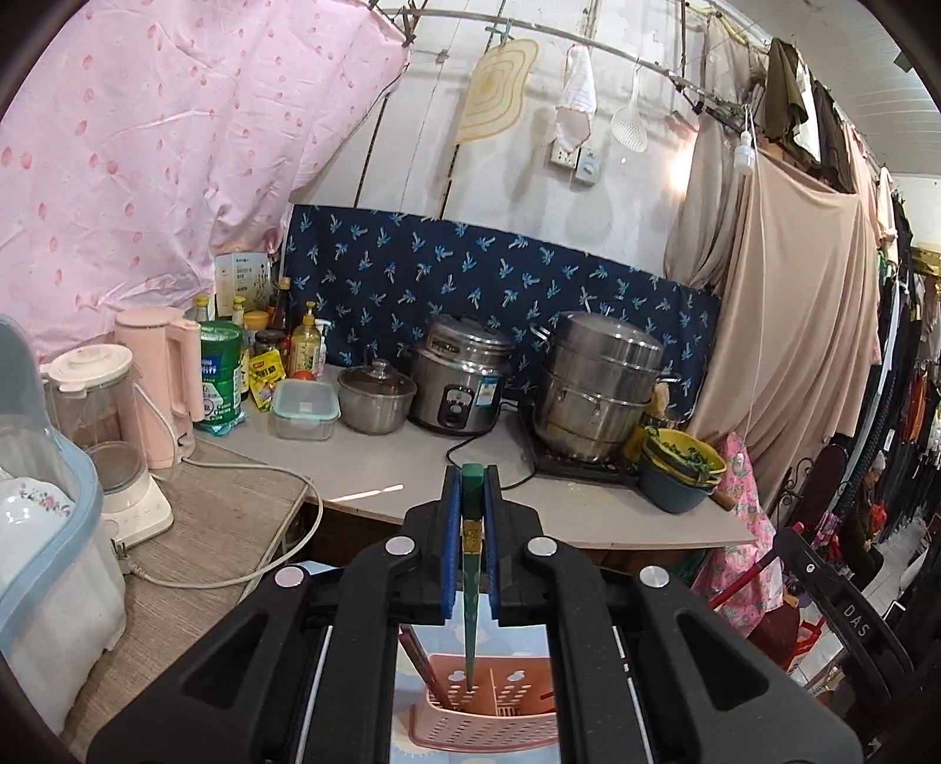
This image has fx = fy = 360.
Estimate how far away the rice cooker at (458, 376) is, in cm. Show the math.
True span ≈ 22.8 cm
Endpoints: (411, 365), (502, 387)
Span in the image = √((502 - 411)² + (387 - 365)²) = 94 px
Distance = focal length × true span / span in the image = 360 × 22.8 / 94 = 87.3 cm
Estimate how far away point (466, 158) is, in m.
1.013
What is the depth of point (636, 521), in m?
0.698
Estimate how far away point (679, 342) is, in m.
1.044
